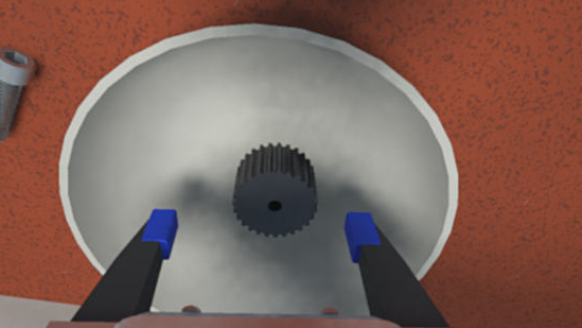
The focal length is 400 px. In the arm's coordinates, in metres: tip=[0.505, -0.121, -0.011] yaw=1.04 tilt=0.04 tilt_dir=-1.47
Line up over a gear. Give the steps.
Gear: at (275, 183)
Spot straight below the gripper: (262, 195)
Error right in the image ≈ 0.005 m
Error up in the image ≈ 0.007 m
Image right, in the arm's axes = (cos(yaw), sin(yaw)) = (cos(1.04), sin(1.04)) = (0.506, 0.862)
Image up, in the arm's axes = (-sin(yaw), cos(yaw)) = (-0.862, 0.506)
Move = error right × image right + error up × image up = 0.005 × (0.506, 0.862) + 0.007 × (-0.862, 0.506) = (-0.004, 0.008) m
Target = tip + move = (0.505, -0.121) + (-0.004, 0.008) = (0.501, -0.113) m
Length of the move = √((-0.004)² + 0.008²) = 0.009 m
Lined up before moving (within 0.02 m)? 0.009 < 0.02, so yes
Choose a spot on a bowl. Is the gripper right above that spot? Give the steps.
Bowl: at (199, 145)
Spot straight below the gripper: (262, 195)
Error right in the image ≈ -0.030 m
Error up in the image ≈ 0.010 m
Image right, in the arm's axes = (cos(yaw), sin(yaw)) = (cos(1.04), sin(1.04)) = (0.506, 0.862)
Image up, in the arm's axes = (-sin(yaw), cos(yaw)) = (-0.862, 0.506)
Move = error right × image right + error up × image up = -0.030 × (0.506, 0.862) + 0.010 × (-0.862, 0.506) = (-0.024, -0.021) m
Target = tip + move = (0.505, -0.121) + (-0.024, -0.021) = (0.481, -0.142) m
Length of the move = √((-0.024)² + (-0.021)²) = 0.032 m
Lined up (within 0.02 m)? 0.032 ≥ 0.02, so no
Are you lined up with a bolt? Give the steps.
Bolt: at (6, 89)
Spot straight below the gripper: (262, 195)
Error right in the image ≈ -0.107 m
Error up in the image ≈ 0.039 m
Image right, in the arm's axes = (cos(yaw), sin(yaw)) = (cos(1.04), sin(1.04)) = (0.506, 0.862)
Image up, in the arm's axes = (-sin(yaw), cos(yaw)) = (-0.862, 0.506)
Move = error right × image right + error up × image up = -0.107 × (0.506, 0.862) + 0.039 × (-0.862, 0.506) = (-0.088, -0.072) m
Target = tip + move = (0.505, -0.121) + (-0.088, -0.072) = (0.417, -0.193) m
Length of the move = √((-0.088)² + (-0.072)²) = 0.114 m
Lined up (within 0.02 m)? 0.114 ≥ 0.02, so no
